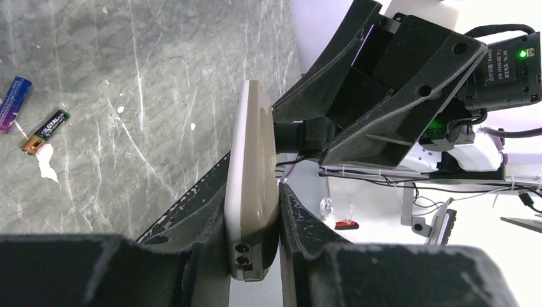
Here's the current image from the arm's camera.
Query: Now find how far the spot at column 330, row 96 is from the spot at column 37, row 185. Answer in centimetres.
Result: about 25.4 cm
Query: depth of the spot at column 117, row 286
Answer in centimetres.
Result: about 3.7 cm
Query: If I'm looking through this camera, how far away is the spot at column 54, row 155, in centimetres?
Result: about 23.2 cm
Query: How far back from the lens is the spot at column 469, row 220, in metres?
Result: about 0.870 m
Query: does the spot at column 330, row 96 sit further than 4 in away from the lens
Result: yes
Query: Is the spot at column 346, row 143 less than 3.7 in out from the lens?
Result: no
